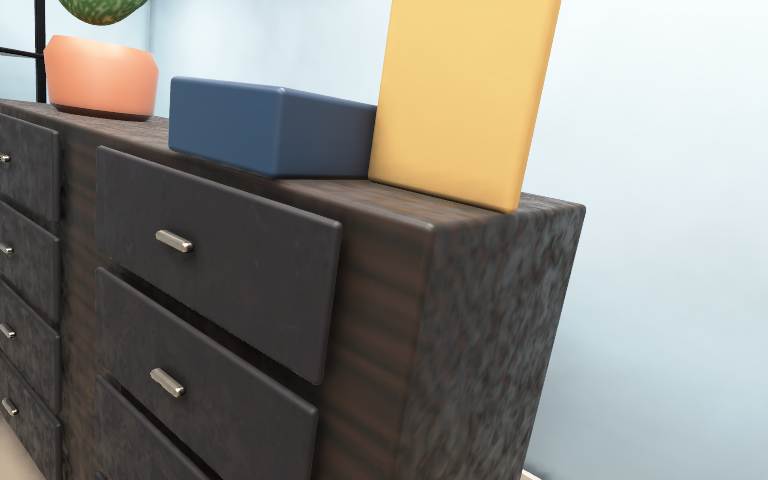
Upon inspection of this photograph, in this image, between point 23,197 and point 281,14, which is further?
point 281,14

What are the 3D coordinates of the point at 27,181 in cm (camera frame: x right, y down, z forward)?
(-78.4, -12.9, 105.8)

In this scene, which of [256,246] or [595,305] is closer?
[256,246]

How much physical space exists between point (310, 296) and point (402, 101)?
0.299 m

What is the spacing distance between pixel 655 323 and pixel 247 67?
5.913ft

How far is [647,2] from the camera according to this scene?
1136mm

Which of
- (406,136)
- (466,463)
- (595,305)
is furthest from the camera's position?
(595,305)

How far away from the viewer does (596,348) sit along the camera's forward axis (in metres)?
1.280

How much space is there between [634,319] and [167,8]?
249.5 cm

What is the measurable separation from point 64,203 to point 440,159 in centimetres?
83.7

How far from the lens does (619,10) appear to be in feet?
3.849

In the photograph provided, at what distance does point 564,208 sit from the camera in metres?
0.766

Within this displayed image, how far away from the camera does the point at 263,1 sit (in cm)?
196.4

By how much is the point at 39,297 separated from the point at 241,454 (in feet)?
2.457

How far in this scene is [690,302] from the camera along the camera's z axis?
1.138 metres

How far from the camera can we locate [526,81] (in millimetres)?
546

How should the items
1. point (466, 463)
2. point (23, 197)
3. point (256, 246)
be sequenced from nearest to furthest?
point (256, 246) < point (466, 463) < point (23, 197)

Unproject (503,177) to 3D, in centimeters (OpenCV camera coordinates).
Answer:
(14.3, -7.5, 57.4)

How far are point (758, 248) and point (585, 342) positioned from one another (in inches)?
17.72

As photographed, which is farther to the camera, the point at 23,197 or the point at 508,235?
the point at 23,197

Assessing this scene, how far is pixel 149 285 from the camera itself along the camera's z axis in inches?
31.89

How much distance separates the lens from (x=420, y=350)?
19.54 inches

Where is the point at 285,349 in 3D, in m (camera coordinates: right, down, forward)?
(-0.115, 0.128, 0.561)
